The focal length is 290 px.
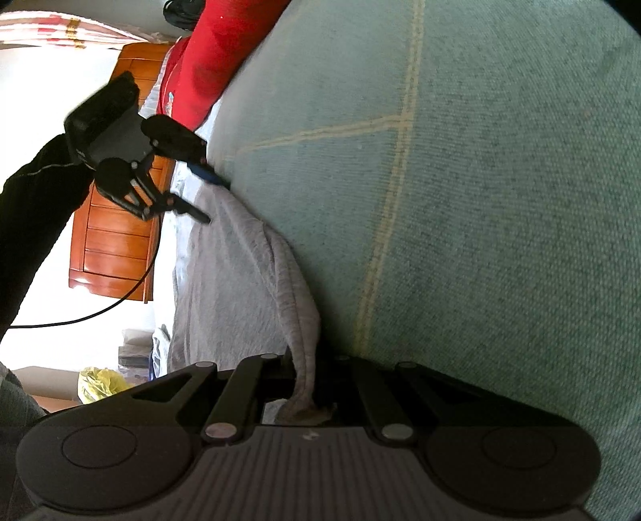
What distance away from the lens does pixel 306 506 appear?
41 mm
